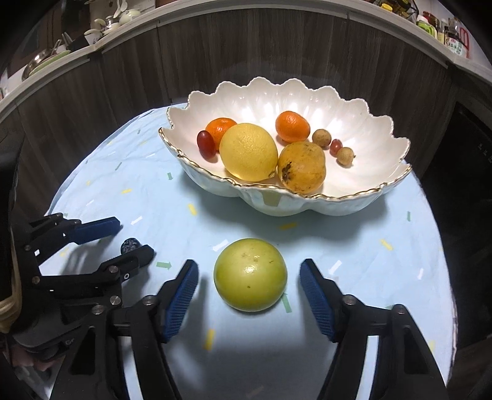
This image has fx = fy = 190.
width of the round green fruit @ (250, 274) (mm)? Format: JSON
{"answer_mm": 45}
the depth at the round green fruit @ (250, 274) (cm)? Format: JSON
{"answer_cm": 10.0}
